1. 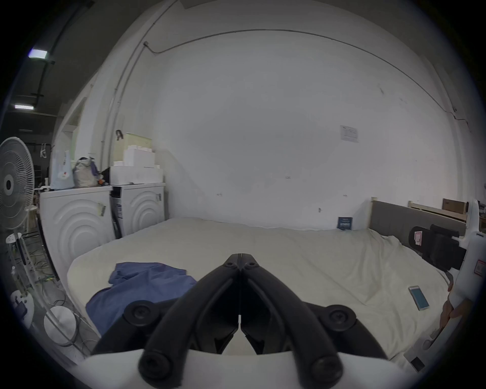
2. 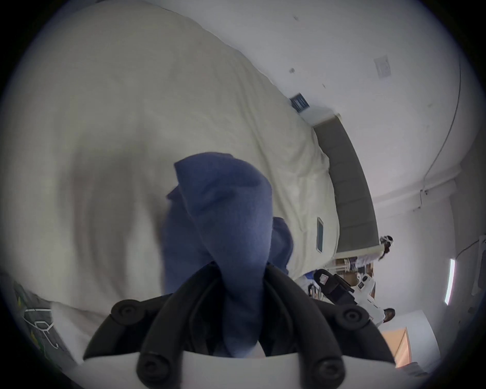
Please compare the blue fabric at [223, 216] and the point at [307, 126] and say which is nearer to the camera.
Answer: the blue fabric at [223, 216]
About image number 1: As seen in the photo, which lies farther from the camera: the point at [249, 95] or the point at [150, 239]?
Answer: The point at [249, 95] lies farther out.
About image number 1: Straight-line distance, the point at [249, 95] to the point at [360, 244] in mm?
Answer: 1664 millimeters
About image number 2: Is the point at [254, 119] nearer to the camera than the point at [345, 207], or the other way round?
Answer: The point at [254, 119] is closer.
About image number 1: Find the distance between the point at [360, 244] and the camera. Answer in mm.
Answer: It's 762 millimeters away.
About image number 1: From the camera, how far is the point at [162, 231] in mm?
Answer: It's 920 millimeters away.
